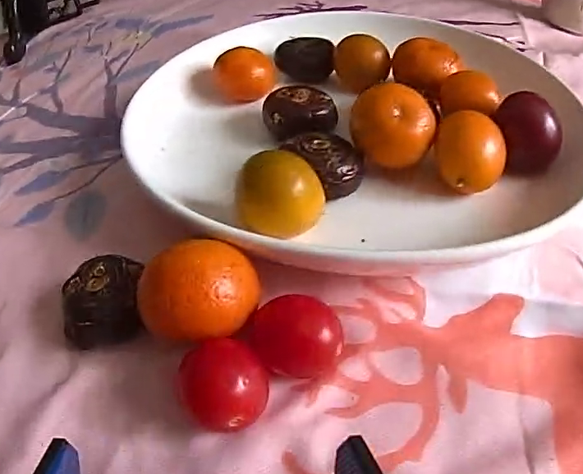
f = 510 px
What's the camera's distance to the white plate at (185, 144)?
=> 273 mm
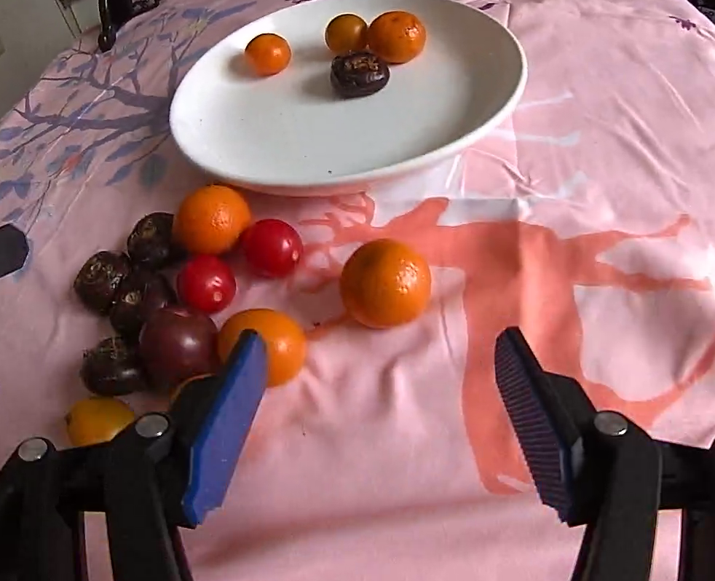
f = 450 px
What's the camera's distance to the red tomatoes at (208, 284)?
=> 213 mm
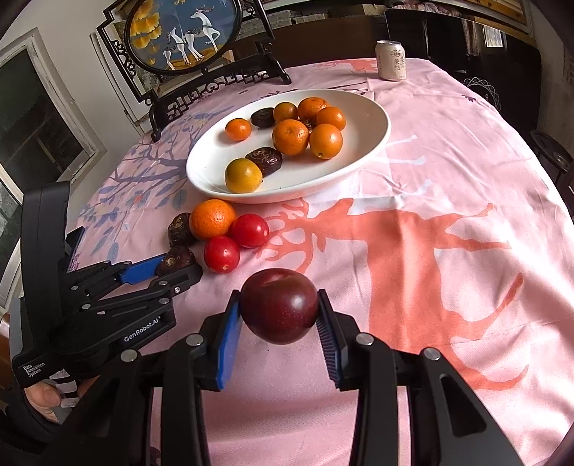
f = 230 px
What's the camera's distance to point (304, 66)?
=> 574 mm
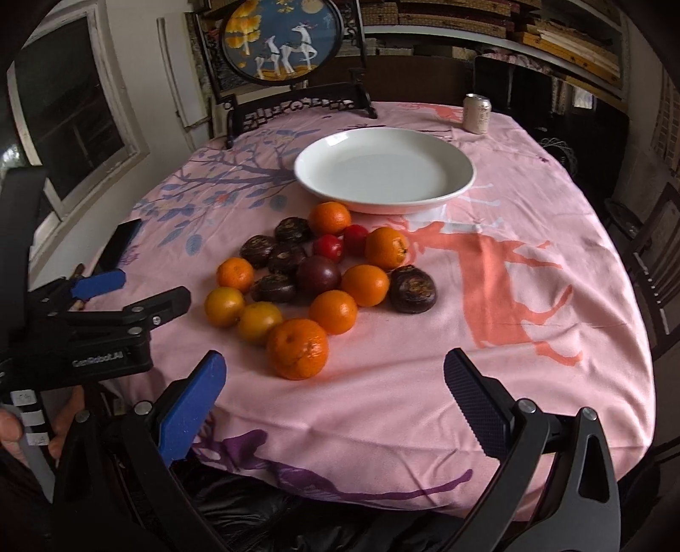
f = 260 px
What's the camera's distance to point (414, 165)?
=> 363 mm
